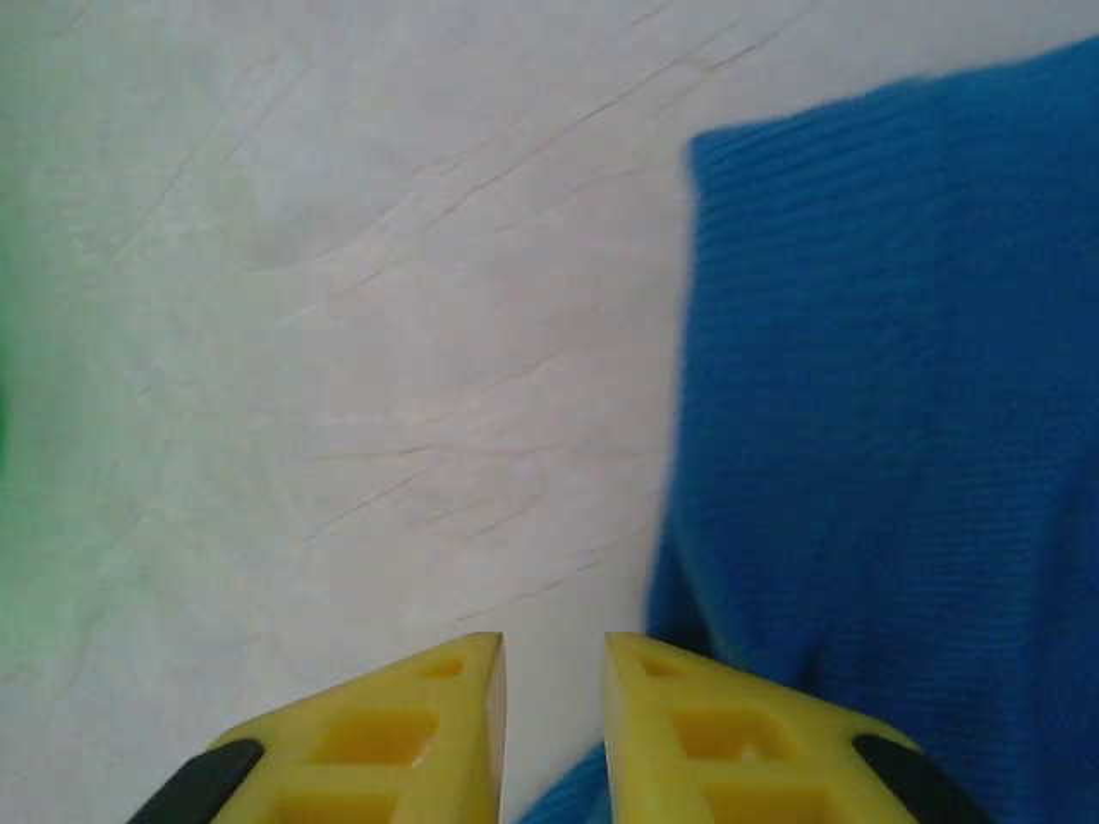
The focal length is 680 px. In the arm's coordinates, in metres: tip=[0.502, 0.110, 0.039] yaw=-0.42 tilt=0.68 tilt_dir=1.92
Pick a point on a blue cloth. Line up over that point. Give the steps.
Blue cloth: at (893, 380)
Spot straight below the gripper: (617, 625)
Error right in the image ≈ 0.042 m
Error up in the image ≈ 0.039 m
Image right, in the arm's axes = (cos(yaw), sin(yaw)) = (cos(-0.42), sin(-0.42)) = (0.913, -0.408)
Image up, in the arm's axes = (-sin(yaw), cos(yaw)) = (0.408, 0.913)
Move = error right * image right + error up * image up = 0.042 * (0.913, -0.408) + 0.039 * (0.408, 0.913) = (0.054, 0.018) m
Goal = tip + move = (0.502, 0.110) + (0.054, 0.018) = (0.556, 0.128) m
Distance to move = sqrt(0.054^2 + 0.018^2) = 0.057 m
Lined up to begin with (within 0.02 m)? 0.057 >= 0.02, so no
